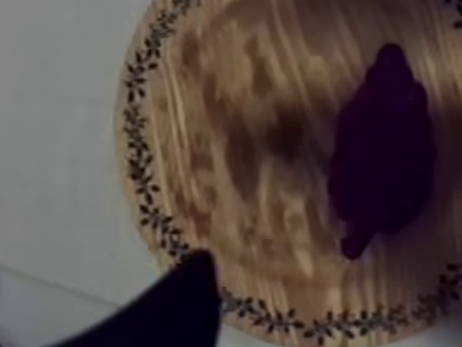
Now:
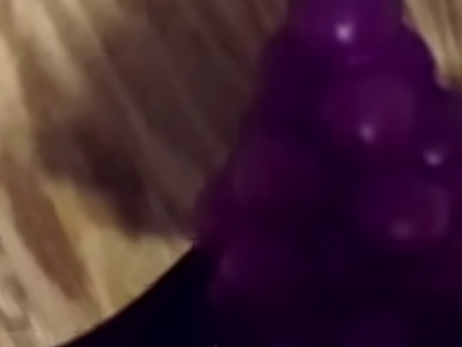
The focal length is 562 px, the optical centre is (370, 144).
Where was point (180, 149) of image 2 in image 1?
[324, 116]
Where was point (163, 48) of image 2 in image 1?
[324, 70]
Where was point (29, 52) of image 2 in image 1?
[262, 65]
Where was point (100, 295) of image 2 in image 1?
[262, 198]
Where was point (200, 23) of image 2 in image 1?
[342, 61]
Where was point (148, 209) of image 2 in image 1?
[302, 146]
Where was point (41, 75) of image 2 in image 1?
[265, 76]
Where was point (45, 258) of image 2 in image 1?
[237, 173]
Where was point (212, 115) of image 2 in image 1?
[341, 102]
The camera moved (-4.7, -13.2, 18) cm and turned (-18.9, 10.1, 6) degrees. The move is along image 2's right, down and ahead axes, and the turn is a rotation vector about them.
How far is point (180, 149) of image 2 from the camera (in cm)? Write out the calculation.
Same point in image 1: (324, 116)
Lens distortion: too large to triangulate
Depth ≈ 15.8 cm
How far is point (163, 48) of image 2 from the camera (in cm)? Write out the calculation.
Same point in image 1: (324, 70)
Lens distortion: too large to triangulate
Depth ≈ 14.5 cm
